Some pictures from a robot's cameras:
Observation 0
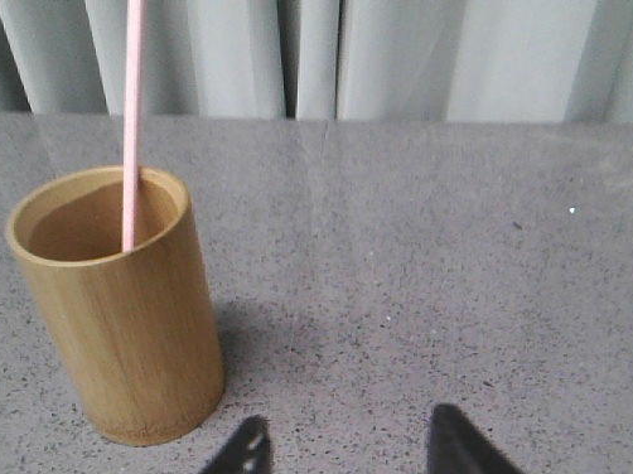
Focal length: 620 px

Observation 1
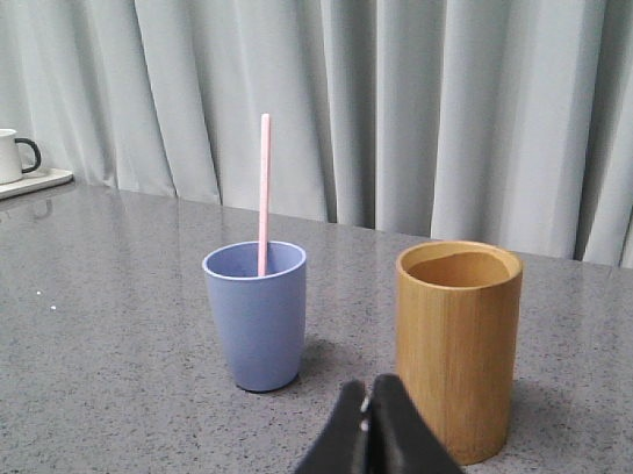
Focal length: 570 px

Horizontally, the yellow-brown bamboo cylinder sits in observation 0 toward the left.
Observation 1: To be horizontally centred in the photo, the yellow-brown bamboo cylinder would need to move left.
